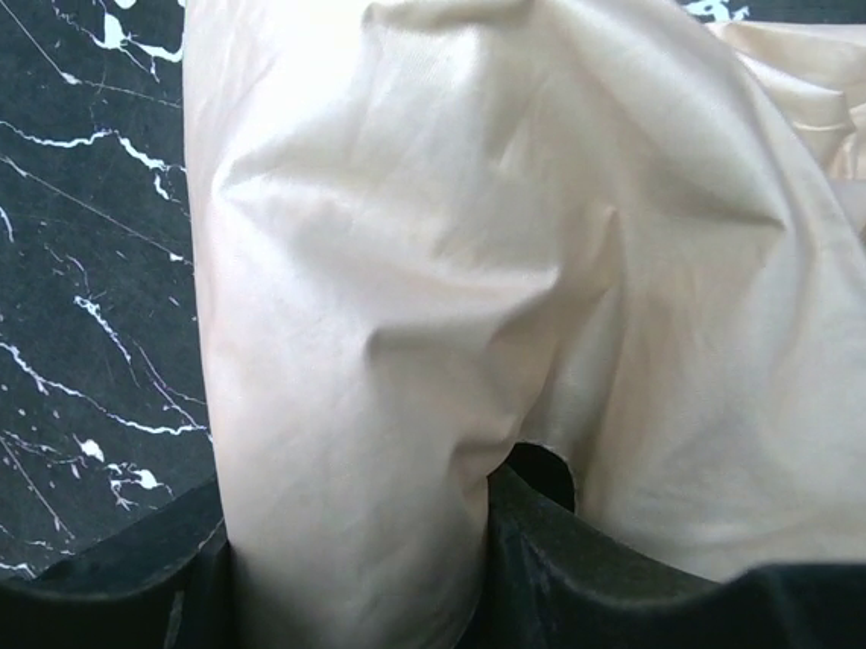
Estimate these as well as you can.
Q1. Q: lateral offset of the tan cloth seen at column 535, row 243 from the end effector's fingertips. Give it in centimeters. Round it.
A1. 2 right

